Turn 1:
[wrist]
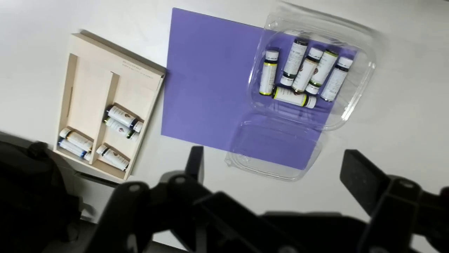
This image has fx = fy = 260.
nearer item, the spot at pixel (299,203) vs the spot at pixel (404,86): The spot at pixel (404,86)
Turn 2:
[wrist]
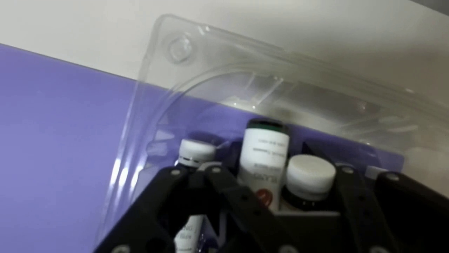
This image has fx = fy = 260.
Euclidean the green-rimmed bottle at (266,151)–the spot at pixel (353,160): 0.073 metres
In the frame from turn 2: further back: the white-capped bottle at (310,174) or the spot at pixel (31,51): The spot at pixel (31,51)
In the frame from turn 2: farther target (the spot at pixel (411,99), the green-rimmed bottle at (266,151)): The spot at pixel (411,99)
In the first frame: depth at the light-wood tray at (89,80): 0.530 metres
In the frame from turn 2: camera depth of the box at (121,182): 0.170 metres
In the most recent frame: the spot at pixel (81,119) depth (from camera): 0.167 metres
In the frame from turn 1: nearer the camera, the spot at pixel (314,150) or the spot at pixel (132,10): The spot at pixel (132,10)
